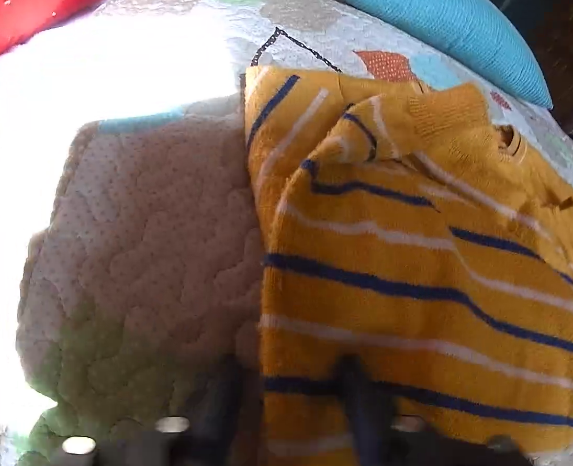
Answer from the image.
Q1. Estimate depth: point (491, 358). (Unit: cm) No need to be exact.
A1. About 12 centimeters.

Q2. For the log: distance between point (528, 325) and the small yellow sweater @ (424, 264) in cm? No need to be exact.
A2. About 7 centimeters.

Q3. How far off is the patterned quilt @ (136, 243) from whoever took this picture in cm? No need to be exact.
A3. About 13 centimeters.

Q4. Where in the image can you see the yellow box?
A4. Not in frame.

